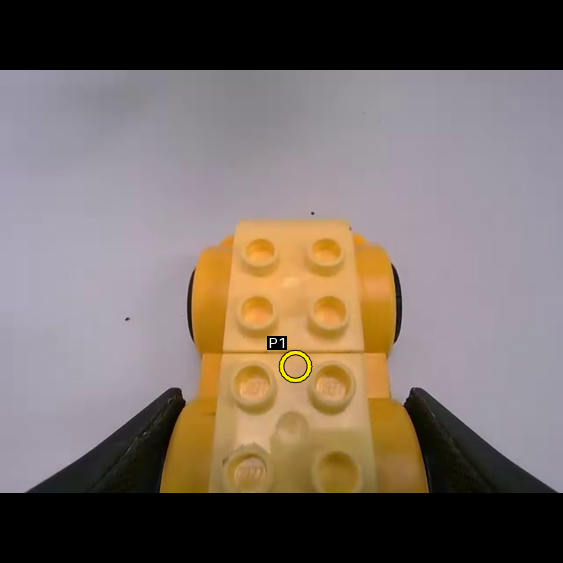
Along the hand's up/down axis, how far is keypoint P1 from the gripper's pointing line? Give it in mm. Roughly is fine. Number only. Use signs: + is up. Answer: +24
